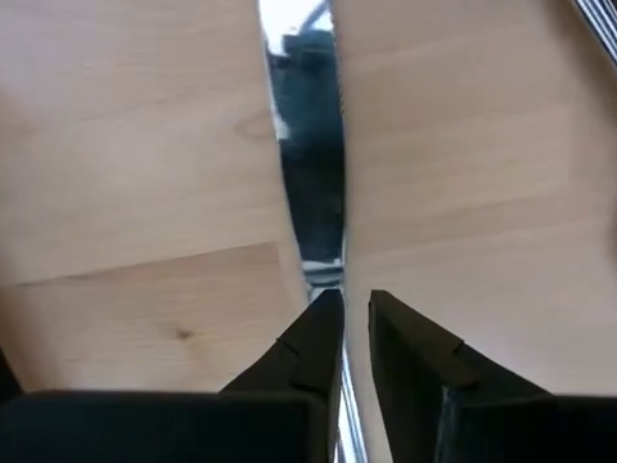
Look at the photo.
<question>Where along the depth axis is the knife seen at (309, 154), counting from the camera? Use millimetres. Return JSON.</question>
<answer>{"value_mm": 117}</answer>
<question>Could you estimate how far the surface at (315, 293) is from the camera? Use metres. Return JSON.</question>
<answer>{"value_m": 0.132}</answer>
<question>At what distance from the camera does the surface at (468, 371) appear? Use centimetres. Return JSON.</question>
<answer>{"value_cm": 6.3}</answer>
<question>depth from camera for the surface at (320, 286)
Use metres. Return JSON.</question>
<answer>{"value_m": 0.131}</answer>
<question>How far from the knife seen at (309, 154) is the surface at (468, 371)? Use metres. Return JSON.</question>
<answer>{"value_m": 0.073}</answer>
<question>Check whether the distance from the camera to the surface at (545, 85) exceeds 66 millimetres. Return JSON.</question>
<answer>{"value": true}</answer>
